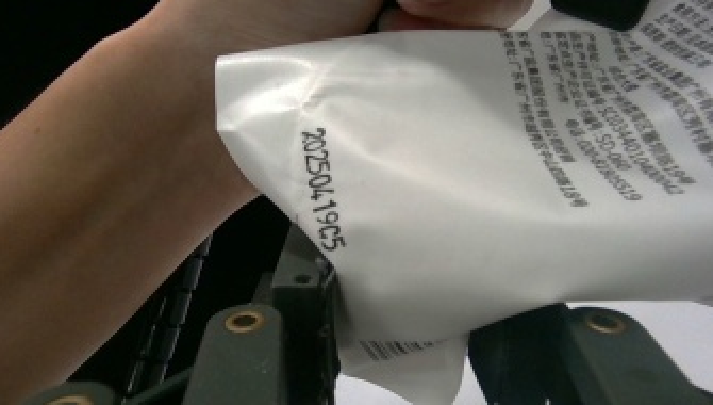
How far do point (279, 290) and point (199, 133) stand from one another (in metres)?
0.068

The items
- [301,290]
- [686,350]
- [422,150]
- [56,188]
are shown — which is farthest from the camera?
[686,350]

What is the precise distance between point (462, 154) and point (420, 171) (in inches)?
0.56

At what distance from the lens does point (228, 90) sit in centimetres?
10.2

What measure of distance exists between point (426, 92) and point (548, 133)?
2.6 cm

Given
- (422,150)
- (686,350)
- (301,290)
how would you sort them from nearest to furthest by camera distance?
(301,290), (422,150), (686,350)

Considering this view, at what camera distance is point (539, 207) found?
7.5 cm

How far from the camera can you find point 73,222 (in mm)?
121

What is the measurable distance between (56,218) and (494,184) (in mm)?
110

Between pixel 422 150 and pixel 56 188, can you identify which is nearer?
pixel 422 150

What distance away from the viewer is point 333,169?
0.259 feet

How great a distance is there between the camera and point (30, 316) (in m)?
0.124

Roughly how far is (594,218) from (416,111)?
0.039 metres

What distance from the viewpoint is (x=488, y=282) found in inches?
2.79

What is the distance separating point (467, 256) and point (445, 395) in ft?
0.111

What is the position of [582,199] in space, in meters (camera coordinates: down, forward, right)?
(-0.001, 0.084, 0.041)

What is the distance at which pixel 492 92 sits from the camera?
0.097 metres

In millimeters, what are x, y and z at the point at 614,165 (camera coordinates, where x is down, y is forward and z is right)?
(-7, 88, 49)

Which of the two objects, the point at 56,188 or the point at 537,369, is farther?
the point at 56,188

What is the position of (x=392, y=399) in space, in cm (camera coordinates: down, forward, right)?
(12.1, 28.0, 2.2)

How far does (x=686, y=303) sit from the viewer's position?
0.232 meters

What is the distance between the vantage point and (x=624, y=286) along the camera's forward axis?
0.068 m

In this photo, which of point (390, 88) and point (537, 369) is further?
point (390, 88)
